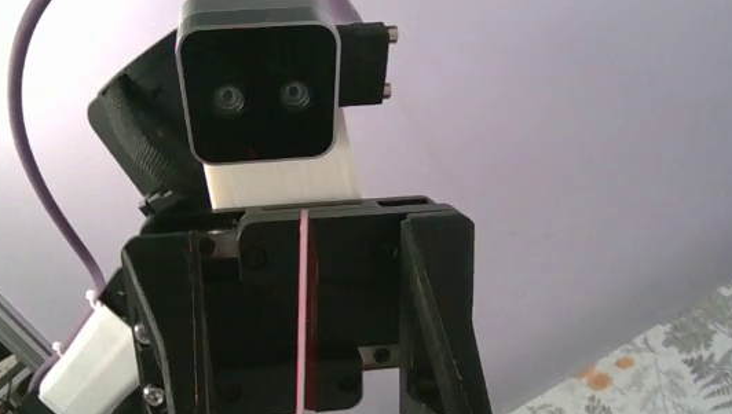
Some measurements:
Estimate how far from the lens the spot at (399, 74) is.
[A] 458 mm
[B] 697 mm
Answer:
[B]
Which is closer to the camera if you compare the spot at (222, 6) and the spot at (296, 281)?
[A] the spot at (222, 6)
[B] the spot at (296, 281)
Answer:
[A]
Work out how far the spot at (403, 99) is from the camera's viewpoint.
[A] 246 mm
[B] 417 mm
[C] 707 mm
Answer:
[C]
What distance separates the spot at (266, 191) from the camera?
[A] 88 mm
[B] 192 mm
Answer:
[B]
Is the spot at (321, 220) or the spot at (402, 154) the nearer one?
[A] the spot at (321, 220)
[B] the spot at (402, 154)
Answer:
[A]
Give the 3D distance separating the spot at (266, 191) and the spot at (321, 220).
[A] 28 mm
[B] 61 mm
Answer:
[A]
